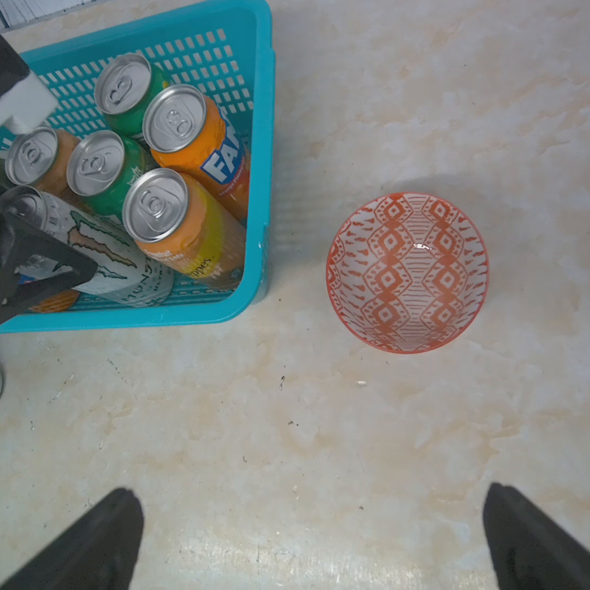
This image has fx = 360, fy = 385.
Q1. how far are the fingertips from the tall slim silver-white metal can @ <99, 248> in centimetres? No need to be exact. Return JSON.
A1. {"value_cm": 25}

